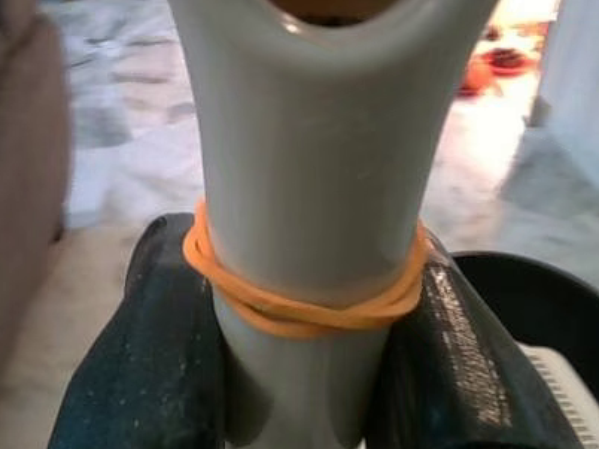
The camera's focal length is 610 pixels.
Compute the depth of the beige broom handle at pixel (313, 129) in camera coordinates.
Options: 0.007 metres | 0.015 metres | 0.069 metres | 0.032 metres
0.069 metres
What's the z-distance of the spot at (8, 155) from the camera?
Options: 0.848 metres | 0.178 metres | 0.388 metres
0.848 metres
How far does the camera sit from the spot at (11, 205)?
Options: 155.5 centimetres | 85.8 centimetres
85.8 centimetres
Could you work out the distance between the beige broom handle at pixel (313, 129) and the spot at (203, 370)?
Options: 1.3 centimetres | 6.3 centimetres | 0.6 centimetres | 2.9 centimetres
2.9 centimetres
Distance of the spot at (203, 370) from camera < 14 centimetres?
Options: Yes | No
Yes
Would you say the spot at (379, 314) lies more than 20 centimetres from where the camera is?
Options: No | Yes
No
